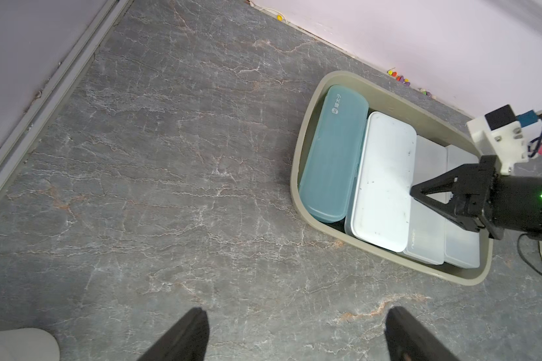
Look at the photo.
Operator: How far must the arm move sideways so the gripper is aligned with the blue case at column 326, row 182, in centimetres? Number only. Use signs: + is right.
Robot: +4.9
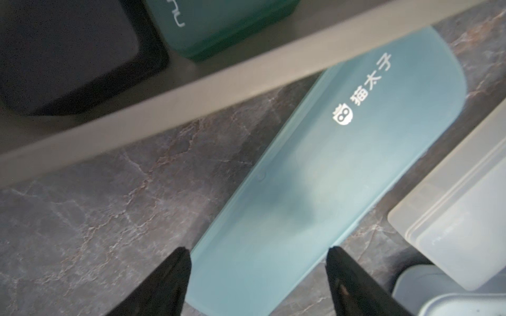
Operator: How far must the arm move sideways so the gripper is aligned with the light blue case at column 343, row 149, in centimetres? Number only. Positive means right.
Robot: +5.2
